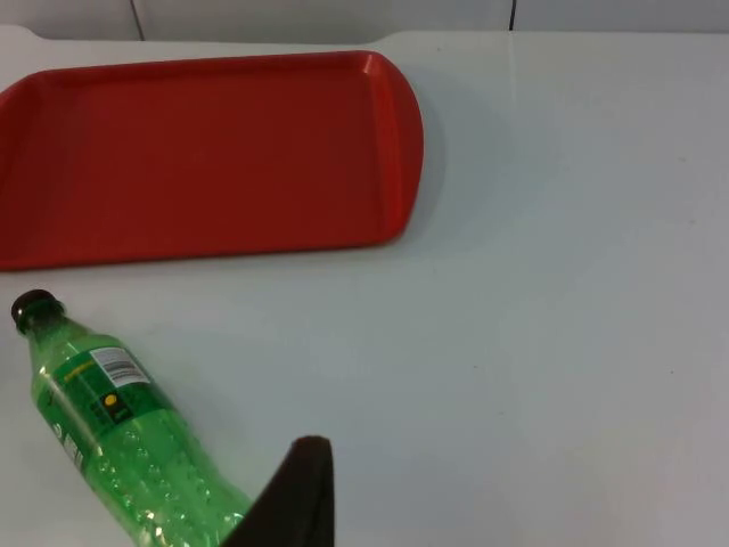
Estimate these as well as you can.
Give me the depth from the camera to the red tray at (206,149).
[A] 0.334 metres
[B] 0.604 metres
[B]
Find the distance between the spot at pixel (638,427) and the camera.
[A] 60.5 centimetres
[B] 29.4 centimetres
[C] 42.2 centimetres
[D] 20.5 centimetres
[C]
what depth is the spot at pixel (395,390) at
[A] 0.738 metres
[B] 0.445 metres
[B]
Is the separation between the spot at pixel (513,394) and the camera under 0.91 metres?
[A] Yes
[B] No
[A]
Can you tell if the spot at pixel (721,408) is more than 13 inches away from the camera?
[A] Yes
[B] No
[A]
